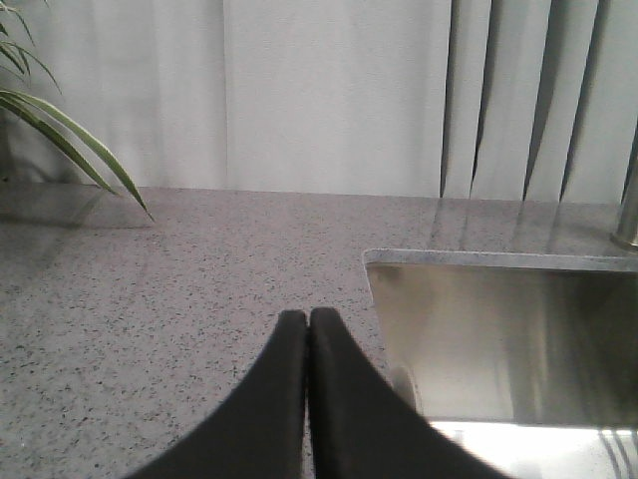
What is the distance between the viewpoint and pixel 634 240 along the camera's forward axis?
502 mm

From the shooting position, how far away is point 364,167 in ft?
2.08

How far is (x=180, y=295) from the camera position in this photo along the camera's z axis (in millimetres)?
379

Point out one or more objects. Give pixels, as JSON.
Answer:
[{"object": "sink", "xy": [498, 320]}]

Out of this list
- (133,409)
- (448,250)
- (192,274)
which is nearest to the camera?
(133,409)

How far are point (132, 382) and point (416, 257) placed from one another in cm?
29.5

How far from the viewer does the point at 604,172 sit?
0.63m

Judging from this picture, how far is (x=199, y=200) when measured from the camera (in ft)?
1.95

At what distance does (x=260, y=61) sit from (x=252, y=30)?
0.114 feet

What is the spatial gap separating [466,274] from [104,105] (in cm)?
46.9

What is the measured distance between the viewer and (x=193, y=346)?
1.047 feet

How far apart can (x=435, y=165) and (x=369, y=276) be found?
23.1 cm

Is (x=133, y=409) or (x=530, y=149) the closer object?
(x=133, y=409)

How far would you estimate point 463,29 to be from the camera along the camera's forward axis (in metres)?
0.58

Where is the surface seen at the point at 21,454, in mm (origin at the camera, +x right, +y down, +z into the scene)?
(-136, 113, 236)

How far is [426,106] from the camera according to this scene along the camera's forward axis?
0.60 metres

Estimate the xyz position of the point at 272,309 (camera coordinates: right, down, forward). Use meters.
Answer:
(-0.024, 0.069, 0.363)

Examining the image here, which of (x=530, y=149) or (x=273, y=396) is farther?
(x=530, y=149)
